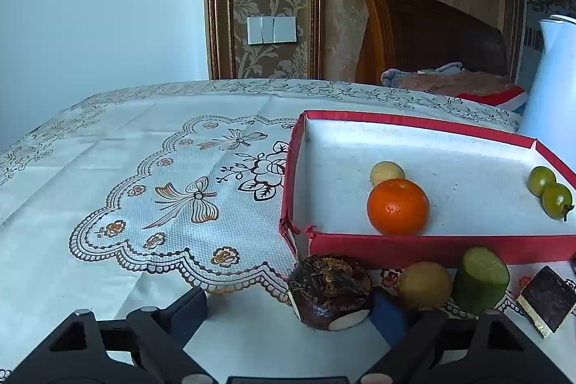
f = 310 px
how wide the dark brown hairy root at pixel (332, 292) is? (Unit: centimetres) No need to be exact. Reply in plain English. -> The dark brown hairy root at pixel (332, 292) is roughly 4 centimetres across.
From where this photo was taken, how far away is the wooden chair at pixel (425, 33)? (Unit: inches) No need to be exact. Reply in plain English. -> From where the picture was taken, the wooden chair at pixel (425, 33) is about 45 inches away.
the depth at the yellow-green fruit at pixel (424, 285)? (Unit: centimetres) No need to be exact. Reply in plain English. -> The distance between the lens and the yellow-green fruit at pixel (424, 285) is 15 centimetres.
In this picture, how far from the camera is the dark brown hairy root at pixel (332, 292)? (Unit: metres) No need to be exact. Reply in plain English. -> Looking through the camera, the dark brown hairy root at pixel (332, 292) is about 0.14 metres away.
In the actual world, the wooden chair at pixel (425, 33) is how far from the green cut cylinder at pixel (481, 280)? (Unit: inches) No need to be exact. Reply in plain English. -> The distance of the wooden chair at pixel (425, 33) from the green cut cylinder at pixel (481, 280) is about 57 inches.
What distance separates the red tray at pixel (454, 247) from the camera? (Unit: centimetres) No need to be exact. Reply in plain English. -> The z-distance from the camera to the red tray at pixel (454, 247) is 16 centimetres.
